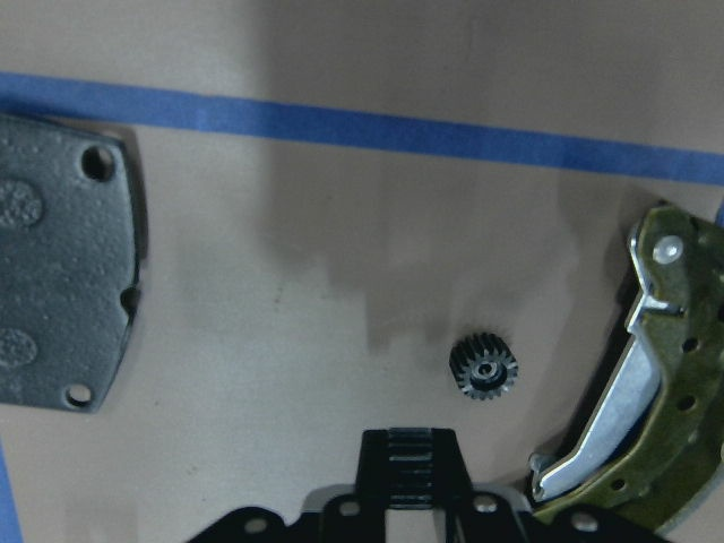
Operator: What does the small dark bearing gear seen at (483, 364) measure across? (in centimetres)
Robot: approx. 2.1 centimetres
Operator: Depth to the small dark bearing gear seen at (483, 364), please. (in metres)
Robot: approx. 0.178 metres
